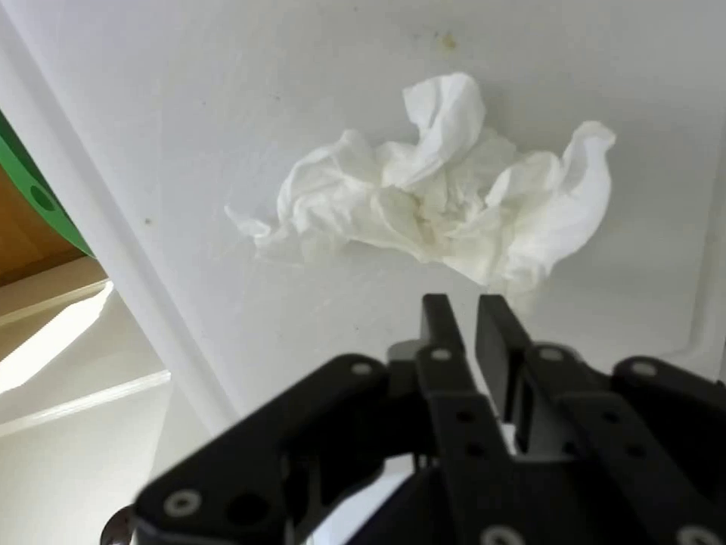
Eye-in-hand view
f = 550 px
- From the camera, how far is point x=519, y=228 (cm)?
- The depth is 19.8 centimetres.
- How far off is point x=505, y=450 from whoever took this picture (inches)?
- Around 3.5 inches.
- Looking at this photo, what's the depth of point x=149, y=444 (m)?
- Maybe 0.764 metres.
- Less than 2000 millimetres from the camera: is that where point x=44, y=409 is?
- yes
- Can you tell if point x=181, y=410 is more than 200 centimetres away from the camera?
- no
